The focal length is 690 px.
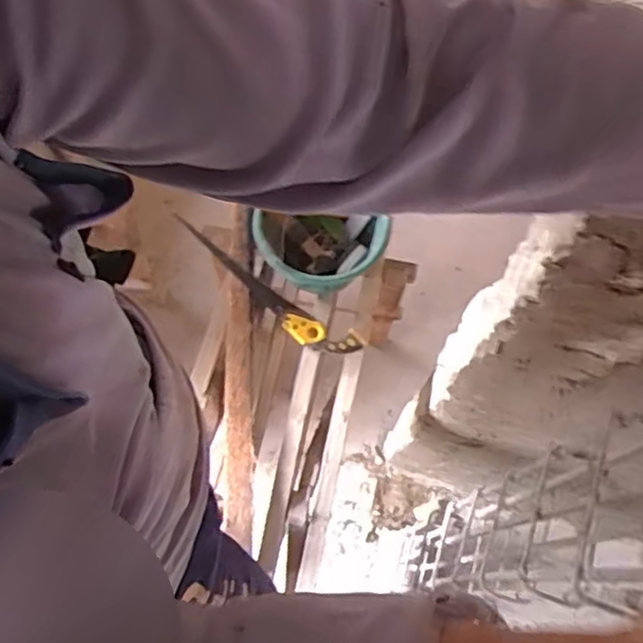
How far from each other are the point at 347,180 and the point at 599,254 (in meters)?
0.542

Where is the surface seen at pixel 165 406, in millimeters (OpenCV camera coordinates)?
(-103, 56, 454)

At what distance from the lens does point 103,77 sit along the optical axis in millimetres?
230

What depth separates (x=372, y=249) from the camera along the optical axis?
4.452 feet

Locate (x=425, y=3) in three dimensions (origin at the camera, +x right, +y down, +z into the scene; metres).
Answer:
(0.041, -0.124, 0.267)

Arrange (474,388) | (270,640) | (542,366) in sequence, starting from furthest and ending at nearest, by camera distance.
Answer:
(474,388) > (542,366) > (270,640)

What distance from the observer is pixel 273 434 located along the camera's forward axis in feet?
7.423

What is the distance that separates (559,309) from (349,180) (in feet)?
2.206

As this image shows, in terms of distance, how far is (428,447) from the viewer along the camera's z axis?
1.742 m

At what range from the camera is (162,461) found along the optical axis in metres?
0.452

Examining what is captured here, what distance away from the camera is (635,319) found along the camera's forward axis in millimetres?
885

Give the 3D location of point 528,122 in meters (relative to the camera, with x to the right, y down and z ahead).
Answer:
(0.084, -0.081, 0.278)

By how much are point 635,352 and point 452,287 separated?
4.461ft

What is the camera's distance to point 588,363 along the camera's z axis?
1038 millimetres

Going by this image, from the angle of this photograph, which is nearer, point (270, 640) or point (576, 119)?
point (576, 119)

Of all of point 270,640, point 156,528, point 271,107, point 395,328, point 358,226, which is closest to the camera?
point 271,107

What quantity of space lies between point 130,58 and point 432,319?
2.204m

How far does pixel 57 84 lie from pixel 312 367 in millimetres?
1220

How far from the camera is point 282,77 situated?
0.255m

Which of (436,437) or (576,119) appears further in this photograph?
(436,437)

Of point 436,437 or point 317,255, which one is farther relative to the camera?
point 436,437

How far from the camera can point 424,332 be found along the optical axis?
2.420 metres

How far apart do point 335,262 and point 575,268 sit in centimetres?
67.3
